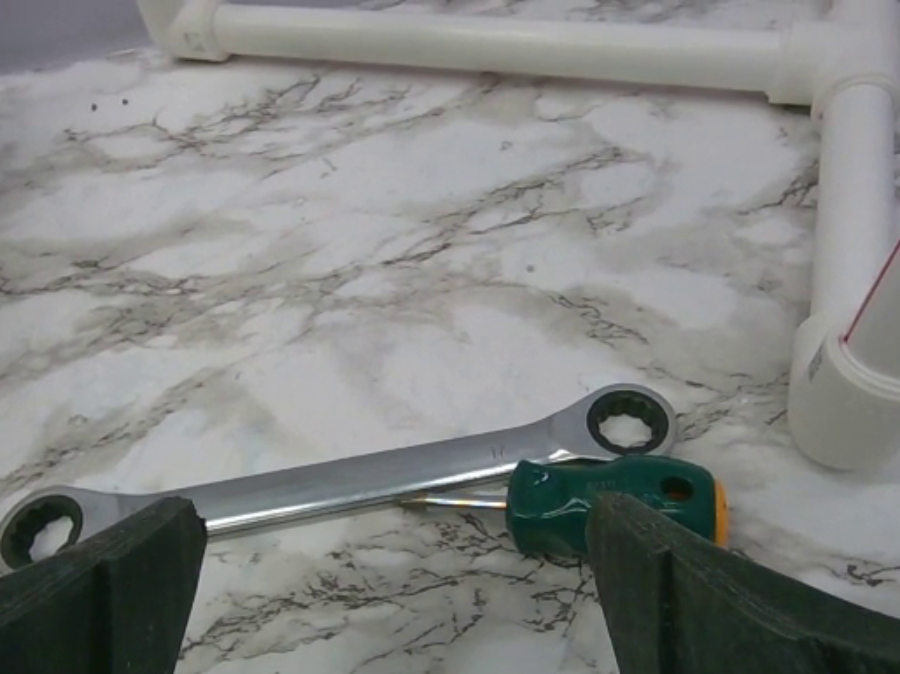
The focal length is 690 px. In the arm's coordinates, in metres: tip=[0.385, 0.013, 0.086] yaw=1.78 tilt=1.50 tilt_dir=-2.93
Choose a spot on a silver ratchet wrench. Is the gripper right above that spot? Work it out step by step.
Silver ratchet wrench: at (282, 498)
Going straight down, the gripper lands at: (432, 630)
Offset right in the picture ≈ -0.050 m
Offset up in the picture ≈ 0.046 m
Picture right, in the arm's axes = (cos(yaw), sin(yaw)) = (cos(1.78), sin(1.78)) = (-0.208, 0.978)
Picture up, in the arm's axes = (-sin(yaw), cos(yaw)) = (-0.978, -0.208)
Move = offset right · picture right + offset up · picture up = -0.050 · (-0.208, 0.978) + 0.046 · (-0.978, -0.208) = (-0.035, -0.058) m
Goal = tip + move = (0.385, 0.013) + (-0.035, -0.058) = (0.350, -0.045) m
Distance to move = √((-0.035)² + (-0.058)²) = 0.068 m
Lined up (within 0.02 m)? 0.068 ≥ 0.02, so no
